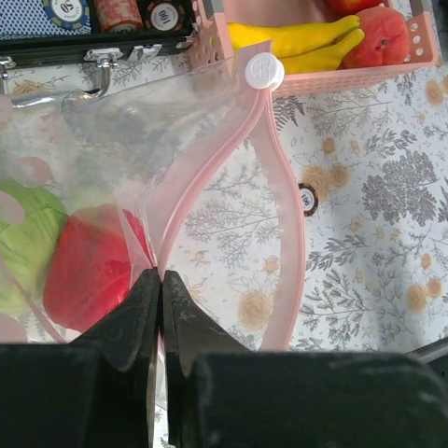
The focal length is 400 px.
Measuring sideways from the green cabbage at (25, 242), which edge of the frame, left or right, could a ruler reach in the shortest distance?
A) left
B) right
A

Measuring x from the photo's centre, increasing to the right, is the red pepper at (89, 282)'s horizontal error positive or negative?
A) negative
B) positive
A

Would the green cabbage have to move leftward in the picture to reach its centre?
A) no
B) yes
A

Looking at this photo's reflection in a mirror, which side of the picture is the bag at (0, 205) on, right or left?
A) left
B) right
B

